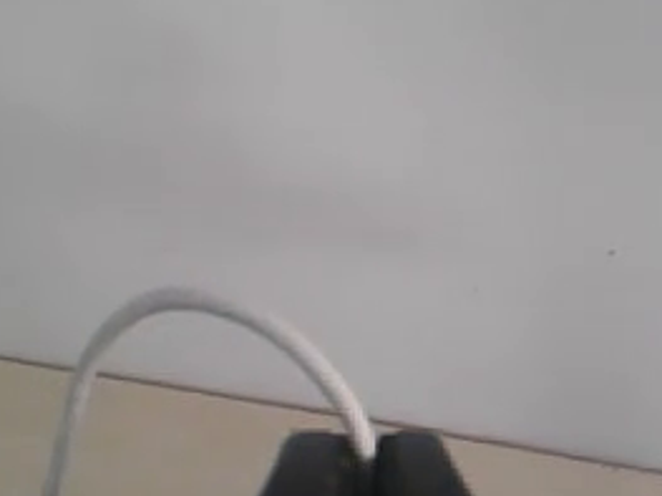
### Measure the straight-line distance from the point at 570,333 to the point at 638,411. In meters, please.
0.064

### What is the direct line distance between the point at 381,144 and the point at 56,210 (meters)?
0.206

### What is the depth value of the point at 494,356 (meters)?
0.635

